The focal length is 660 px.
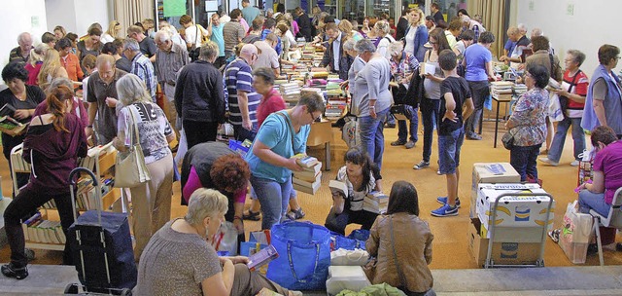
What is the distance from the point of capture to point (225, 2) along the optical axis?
17.8 metres

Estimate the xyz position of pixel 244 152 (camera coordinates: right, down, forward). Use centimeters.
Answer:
(-61, 4, 601)

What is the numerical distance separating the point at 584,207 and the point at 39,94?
471 centimetres

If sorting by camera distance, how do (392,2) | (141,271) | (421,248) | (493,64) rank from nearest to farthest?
(141,271) → (421,248) → (493,64) → (392,2)

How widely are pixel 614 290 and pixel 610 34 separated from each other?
22.4ft

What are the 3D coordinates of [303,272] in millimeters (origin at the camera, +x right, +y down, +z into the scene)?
(-48, 822, 4383)

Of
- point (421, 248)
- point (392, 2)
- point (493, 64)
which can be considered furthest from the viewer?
point (392, 2)

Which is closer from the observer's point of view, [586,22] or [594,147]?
[594,147]

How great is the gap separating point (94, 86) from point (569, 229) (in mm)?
4243

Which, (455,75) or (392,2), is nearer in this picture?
(455,75)

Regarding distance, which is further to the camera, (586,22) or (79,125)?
(586,22)

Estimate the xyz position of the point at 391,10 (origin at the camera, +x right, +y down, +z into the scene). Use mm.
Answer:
(2265, -3885, 18656)

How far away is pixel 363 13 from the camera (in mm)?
19953

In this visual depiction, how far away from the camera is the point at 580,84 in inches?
293

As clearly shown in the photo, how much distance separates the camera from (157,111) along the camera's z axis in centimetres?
496

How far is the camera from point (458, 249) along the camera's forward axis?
5480 millimetres

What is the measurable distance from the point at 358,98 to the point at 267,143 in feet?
7.49

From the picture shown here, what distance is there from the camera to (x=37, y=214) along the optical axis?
219 inches

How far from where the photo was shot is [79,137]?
4918 millimetres

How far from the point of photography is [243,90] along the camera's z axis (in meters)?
6.43

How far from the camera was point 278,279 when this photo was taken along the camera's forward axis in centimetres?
443

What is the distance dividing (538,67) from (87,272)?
171 inches

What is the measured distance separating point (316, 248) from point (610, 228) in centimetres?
264
